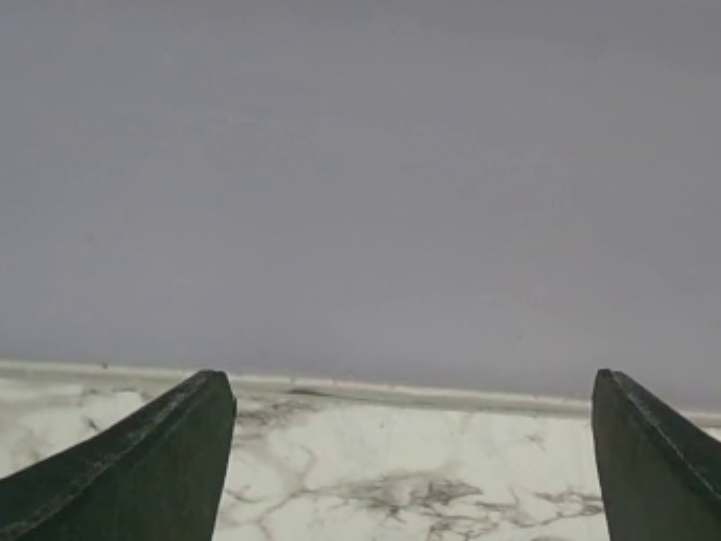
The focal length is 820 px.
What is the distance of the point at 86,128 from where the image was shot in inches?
19.84

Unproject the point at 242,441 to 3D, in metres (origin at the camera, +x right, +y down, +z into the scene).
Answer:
(-0.085, 0.125, 0.611)

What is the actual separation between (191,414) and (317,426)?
0.505 meters

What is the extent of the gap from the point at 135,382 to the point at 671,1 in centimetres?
46.1

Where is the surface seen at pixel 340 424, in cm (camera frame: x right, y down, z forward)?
(-1.4, 11.7, 62.7)

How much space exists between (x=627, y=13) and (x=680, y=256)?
19.0cm

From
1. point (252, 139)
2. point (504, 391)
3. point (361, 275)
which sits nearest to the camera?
point (252, 139)

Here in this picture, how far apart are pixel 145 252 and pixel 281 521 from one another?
0.669ft

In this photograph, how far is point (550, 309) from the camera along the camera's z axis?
0.586 metres

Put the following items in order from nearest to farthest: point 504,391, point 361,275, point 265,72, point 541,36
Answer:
point 541,36
point 265,72
point 361,275
point 504,391

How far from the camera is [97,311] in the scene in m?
0.616

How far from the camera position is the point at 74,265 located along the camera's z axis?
58.5cm

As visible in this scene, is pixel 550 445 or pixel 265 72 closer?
pixel 265 72

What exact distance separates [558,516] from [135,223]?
1.170 feet

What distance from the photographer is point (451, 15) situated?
43.4 centimetres

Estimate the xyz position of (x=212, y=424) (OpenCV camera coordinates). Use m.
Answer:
(-0.024, 0.026, 0.140)

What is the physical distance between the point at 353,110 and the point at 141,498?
39.3 centimetres

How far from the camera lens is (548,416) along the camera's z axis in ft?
2.112

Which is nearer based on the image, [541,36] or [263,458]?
[541,36]

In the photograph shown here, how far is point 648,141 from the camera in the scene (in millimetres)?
480

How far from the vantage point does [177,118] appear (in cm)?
49.4

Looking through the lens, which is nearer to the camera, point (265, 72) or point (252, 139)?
point (265, 72)

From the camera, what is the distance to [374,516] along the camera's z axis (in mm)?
571
